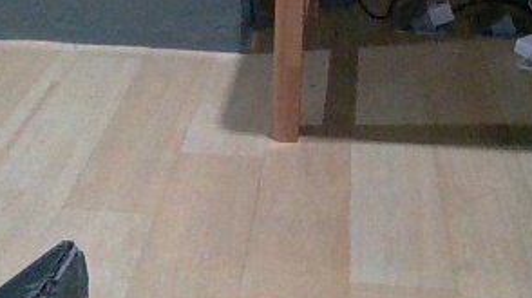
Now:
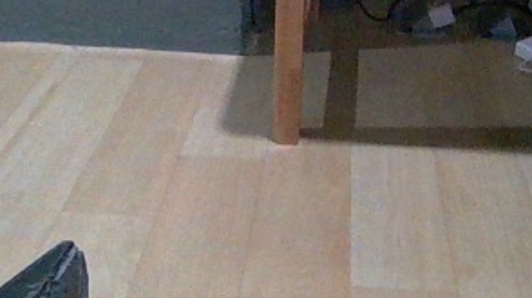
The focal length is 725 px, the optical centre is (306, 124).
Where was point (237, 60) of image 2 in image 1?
[237, 58]
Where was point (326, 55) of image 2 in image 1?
[325, 53]
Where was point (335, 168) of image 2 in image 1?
[335, 166]
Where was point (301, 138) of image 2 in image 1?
[300, 135]
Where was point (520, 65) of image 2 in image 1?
[519, 63]
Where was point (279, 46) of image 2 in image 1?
[279, 43]
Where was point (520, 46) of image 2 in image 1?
[519, 43]
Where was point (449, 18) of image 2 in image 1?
[448, 16]
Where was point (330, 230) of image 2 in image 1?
[329, 227]
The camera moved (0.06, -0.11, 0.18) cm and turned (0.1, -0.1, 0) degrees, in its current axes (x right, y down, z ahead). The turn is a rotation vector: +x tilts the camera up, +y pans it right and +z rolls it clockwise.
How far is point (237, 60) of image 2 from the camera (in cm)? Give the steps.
Same point in image 1: (237, 58)
Lens distortion: small
Without the rotation = (237, 58) rotated by (-0.1, 0.1, 0) degrees = (238, 59)
Disparity in x = 238 - 237 = 1 px, too small to triangulate
Depth: about 123.2 cm
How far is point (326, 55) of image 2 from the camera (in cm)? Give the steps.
Same point in image 1: (325, 53)
Lens distortion: small
Without the rotation = (325, 53) rotated by (-0.1, 0.1, 0) degrees = (326, 54)
Disparity in y = 54 - 55 = -1 px, too small to triangulate
Depth: about 130.4 cm
